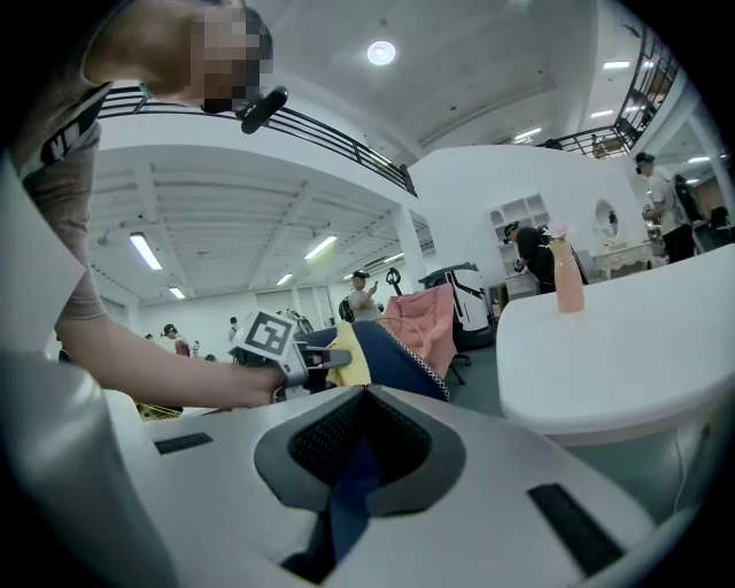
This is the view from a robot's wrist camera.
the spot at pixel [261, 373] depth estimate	0.20m
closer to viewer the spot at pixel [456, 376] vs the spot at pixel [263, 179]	the spot at pixel [456, 376]
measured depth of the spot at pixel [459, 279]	1.99m
